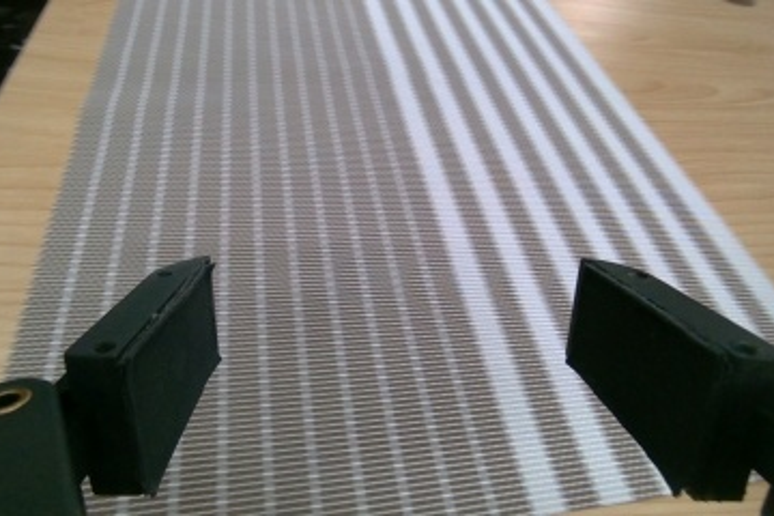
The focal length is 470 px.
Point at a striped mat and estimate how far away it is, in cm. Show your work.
Location: (349, 194)
Edge pixels: (41, 258), (751, 258)
Span in the image = 751 - 41 = 710 px
Physical span: about 30.1 cm
Depth = focal length * physical span / span in the image = 470 * 30.1 / 710 = 19.9 cm
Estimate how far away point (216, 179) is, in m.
0.196
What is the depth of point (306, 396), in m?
0.147
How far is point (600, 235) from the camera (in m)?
0.211
